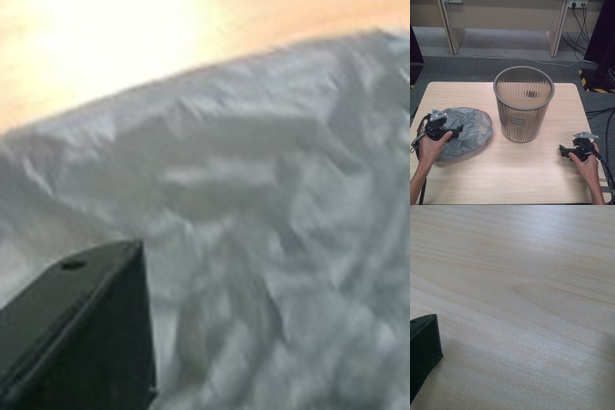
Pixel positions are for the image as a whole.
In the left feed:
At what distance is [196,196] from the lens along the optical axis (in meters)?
0.238

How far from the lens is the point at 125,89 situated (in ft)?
0.906

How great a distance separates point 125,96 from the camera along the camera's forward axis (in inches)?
10.68

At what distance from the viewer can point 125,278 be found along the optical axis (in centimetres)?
9.6

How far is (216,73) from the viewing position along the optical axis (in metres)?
0.271

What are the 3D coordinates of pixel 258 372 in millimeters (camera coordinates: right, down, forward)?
(15, 47, 200)

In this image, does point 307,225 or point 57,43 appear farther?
point 57,43

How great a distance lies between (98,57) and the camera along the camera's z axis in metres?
0.295

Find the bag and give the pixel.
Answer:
[408,287]

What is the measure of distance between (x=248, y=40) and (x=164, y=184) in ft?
0.271

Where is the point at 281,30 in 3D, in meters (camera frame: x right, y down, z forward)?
(0.032, -0.071, 0.292)

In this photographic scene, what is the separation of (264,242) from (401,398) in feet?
0.221

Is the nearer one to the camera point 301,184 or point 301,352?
point 301,352

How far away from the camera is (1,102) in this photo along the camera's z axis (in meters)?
0.286

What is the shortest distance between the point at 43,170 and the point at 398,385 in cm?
13.4

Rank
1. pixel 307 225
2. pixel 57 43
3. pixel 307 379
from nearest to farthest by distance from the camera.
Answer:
pixel 307 379 < pixel 307 225 < pixel 57 43

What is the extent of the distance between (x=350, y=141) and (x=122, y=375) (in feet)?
0.554

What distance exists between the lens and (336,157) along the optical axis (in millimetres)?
241
